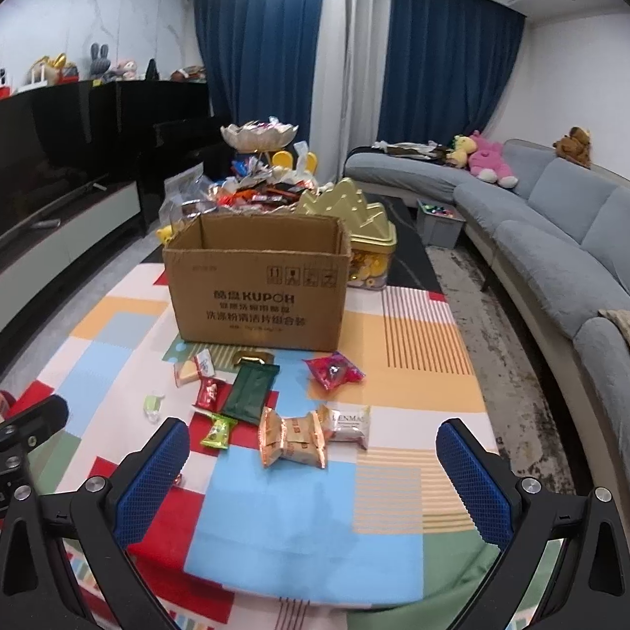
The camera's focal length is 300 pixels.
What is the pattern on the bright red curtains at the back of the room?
The curtains are blue and white, not red.
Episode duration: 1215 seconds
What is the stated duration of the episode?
1215 seconds
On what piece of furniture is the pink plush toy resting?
The pink plush toy is resting on the sofa.
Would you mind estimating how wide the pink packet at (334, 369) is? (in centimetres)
Maybe 3.9 cm.
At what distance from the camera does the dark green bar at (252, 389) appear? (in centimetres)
Approximately 36.3 cm.
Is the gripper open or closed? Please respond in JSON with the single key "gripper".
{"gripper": "open"}
